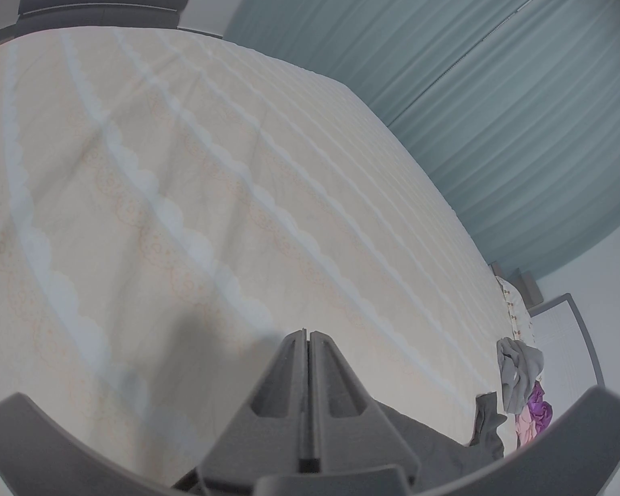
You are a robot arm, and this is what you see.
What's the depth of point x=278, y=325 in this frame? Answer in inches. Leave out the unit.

5.2

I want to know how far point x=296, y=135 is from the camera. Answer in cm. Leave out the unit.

26.5

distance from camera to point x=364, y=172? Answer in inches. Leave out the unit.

13.8

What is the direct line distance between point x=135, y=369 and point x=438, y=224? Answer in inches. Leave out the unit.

26.3

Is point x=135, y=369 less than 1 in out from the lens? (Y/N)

N

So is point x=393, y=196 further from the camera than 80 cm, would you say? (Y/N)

N

